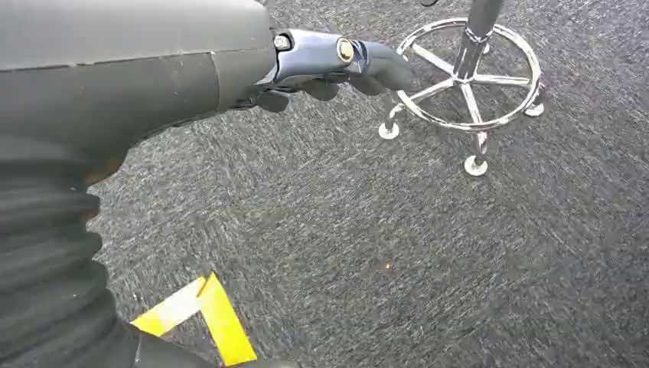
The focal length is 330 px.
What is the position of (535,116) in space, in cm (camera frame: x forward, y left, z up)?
(110.3, -69.8, 23.4)

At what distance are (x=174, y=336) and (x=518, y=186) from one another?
1106mm

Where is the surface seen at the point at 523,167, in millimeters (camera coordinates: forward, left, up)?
(1037, -616, 58)

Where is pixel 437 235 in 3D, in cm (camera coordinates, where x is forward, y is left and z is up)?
(97.1, -31.9, -14.8)

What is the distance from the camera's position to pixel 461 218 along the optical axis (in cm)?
98.6

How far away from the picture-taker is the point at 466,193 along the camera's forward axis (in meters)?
1.015

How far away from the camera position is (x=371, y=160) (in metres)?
1.073

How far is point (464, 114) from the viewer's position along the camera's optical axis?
1.118 m

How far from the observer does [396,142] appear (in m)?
1.093

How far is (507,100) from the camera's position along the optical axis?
1.125 m

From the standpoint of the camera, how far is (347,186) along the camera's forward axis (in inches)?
41.07

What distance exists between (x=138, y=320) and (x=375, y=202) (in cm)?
76.5

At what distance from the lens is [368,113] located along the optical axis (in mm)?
1140

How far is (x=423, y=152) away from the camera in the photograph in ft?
3.528
